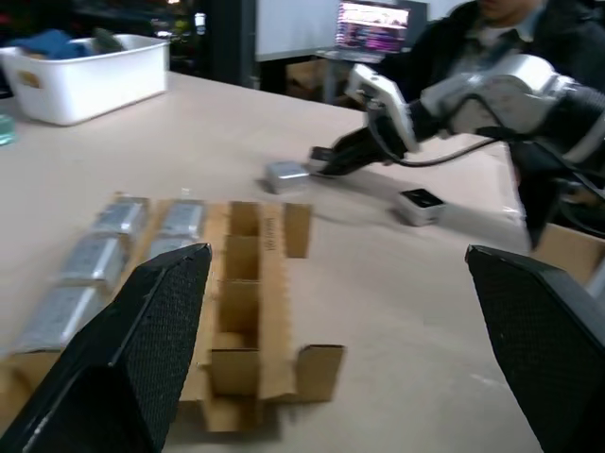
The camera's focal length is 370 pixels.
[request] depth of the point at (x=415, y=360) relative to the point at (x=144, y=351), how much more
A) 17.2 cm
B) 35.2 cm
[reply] A
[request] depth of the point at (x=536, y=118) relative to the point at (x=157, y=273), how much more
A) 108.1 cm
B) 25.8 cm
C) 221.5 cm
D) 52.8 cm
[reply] B
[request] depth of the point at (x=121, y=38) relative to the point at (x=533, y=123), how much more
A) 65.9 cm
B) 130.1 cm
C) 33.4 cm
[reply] C
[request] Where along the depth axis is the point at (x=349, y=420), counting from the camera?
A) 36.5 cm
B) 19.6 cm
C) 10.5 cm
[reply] B
